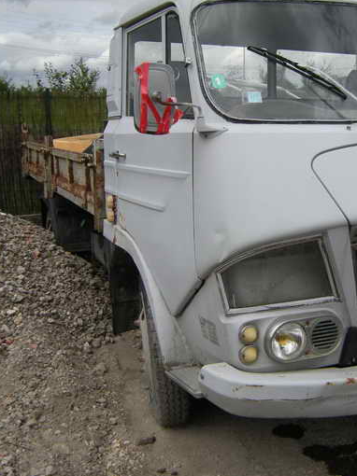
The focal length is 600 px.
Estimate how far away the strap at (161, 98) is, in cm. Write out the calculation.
Opposite edges: (157, 62), (157, 135)
Real span ~ 26.0 cm
Span in the image = 135 - 62 = 73 px
Depth = focal length * real span / span in the image = 600 * 26.0 / 73 = 213.7 cm
